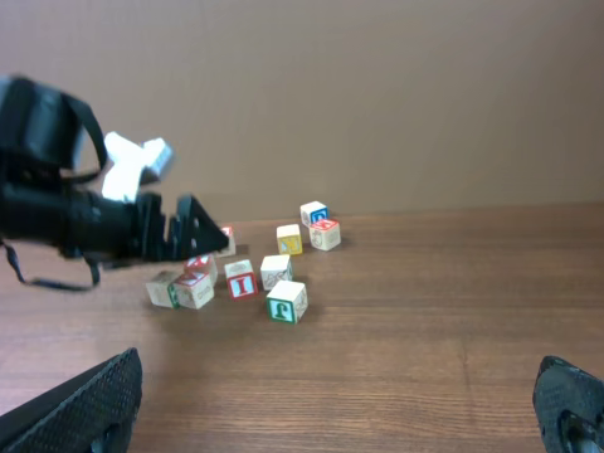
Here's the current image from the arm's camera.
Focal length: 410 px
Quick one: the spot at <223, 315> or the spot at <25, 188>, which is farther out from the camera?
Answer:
the spot at <223, 315>
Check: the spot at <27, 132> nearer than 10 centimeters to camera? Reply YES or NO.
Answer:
NO
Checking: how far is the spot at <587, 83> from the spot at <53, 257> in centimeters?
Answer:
around 78.6 centimeters
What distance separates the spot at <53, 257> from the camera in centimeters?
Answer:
around 63.1 centimeters
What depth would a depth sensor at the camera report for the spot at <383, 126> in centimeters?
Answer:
around 57.3 centimeters
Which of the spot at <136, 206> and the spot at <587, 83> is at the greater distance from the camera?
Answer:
the spot at <587, 83>
